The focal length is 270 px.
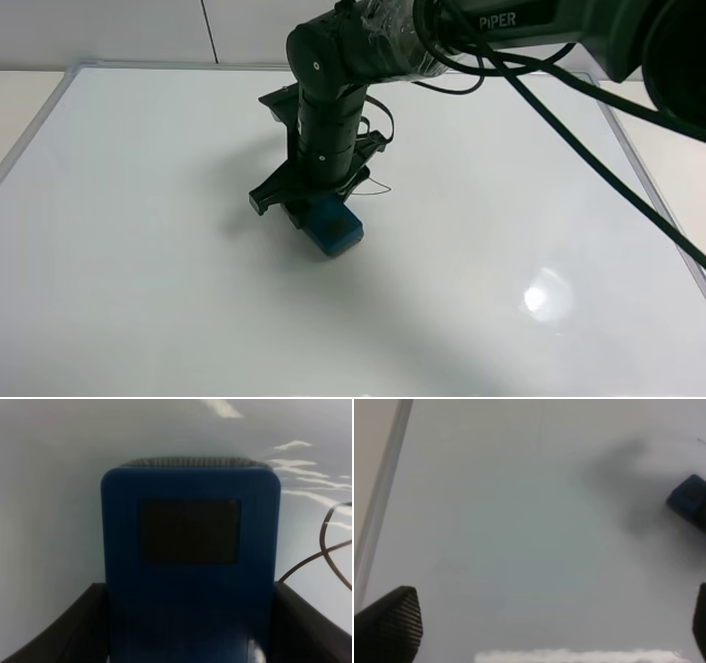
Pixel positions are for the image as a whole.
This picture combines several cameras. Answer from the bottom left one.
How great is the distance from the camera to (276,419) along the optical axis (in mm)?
112

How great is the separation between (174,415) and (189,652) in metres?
0.091

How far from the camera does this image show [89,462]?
11.9 centimetres

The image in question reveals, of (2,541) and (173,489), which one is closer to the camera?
(173,489)

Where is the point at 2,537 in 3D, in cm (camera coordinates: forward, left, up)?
(12.8, 8.0, -0.8)

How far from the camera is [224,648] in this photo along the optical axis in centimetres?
9.7

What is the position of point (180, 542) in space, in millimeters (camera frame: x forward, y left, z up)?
(93, -2, -7)

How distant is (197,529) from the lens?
0.093 meters

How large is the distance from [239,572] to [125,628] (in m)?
0.045

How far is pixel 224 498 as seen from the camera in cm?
9.1

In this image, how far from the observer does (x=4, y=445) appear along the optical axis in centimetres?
11.7

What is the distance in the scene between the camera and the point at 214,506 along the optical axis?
9.1cm

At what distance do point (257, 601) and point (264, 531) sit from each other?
2.5cm

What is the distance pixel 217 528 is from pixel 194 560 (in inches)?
0.52

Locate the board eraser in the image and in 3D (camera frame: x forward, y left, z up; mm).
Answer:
[189,565], at (94, -5, -15)

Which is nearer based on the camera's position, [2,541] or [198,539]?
[198,539]

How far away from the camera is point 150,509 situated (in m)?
0.092
